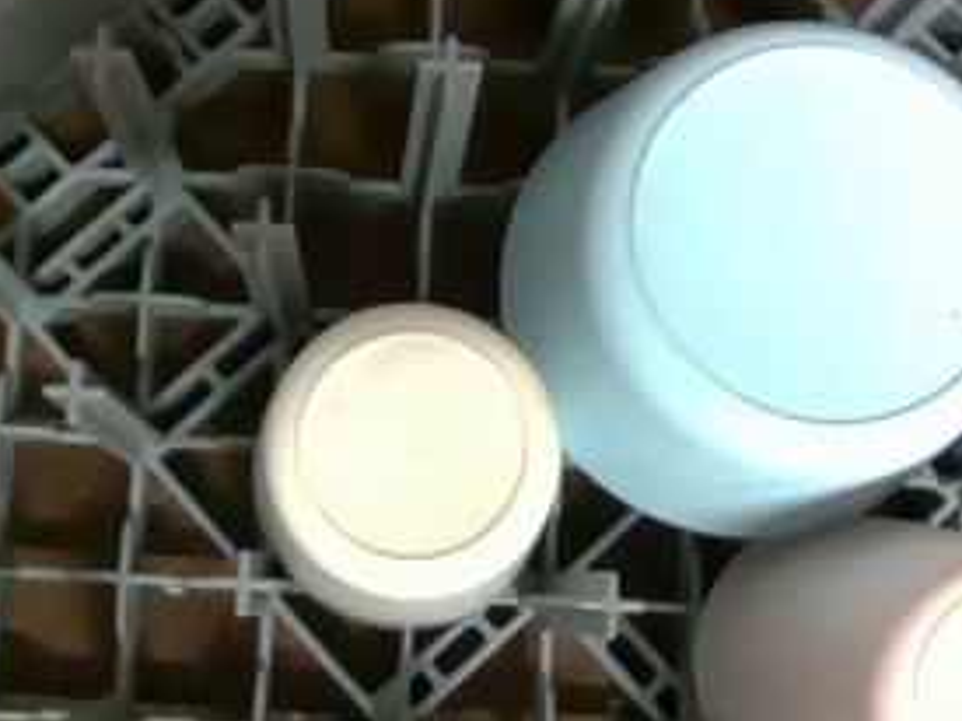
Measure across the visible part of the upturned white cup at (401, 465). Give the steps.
True span: about 6.0 cm
Edge pixels: (257, 465), (561, 465)
Apparent span = 561 - 257 = 304 px
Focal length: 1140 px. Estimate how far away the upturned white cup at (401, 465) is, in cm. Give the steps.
Distance from the camera = focal length * true span / apparent span = 1140 * 6.0 / 304 = 22.5 cm
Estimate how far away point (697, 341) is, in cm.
23.0
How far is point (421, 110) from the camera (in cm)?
27.2
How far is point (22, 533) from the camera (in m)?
0.322
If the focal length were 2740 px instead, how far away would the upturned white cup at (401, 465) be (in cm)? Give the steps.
Distance from the camera = focal length * true span / apparent span = 2740 * 6.0 / 304 = 54.1 cm
